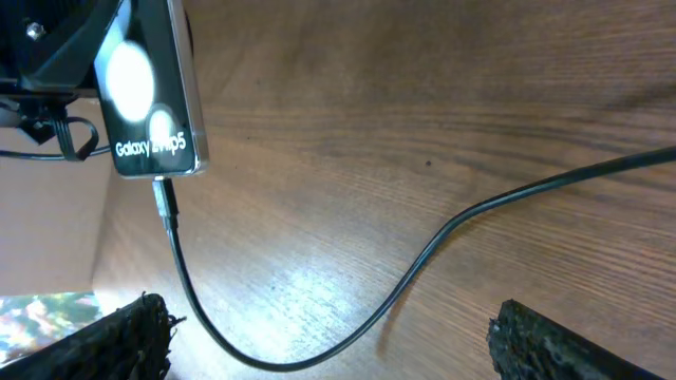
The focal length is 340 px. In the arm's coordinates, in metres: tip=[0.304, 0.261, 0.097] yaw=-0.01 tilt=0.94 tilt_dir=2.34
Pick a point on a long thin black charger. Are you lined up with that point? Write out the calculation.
Long thin black charger: at (649, 158)
Spot straight below the gripper: (484, 288)
Gap right in the image ~ 0.067 m
Gap up in the image ~ 0.053 m
Image right, in the arm's axes = (cos(yaw), sin(yaw)) = (cos(-0.01), sin(-0.01)) = (1.000, -0.010)
Image up, in the arm's axes = (-sin(yaw), cos(yaw)) = (0.010, 1.000)
Move = gap right * image right + gap up * image up = 0.067 * (1.000, -0.010) + 0.053 * (0.010, 1.000) = (0.068, 0.052) m
Target = tip + move = (0.304, 0.261) + (0.068, 0.052) = (0.372, 0.313) m
Distance to move = sqrt(0.068**2 + 0.052**2) = 0.086 m
Lined up (within 0.02 m)? 0.086 >= 0.02, so no
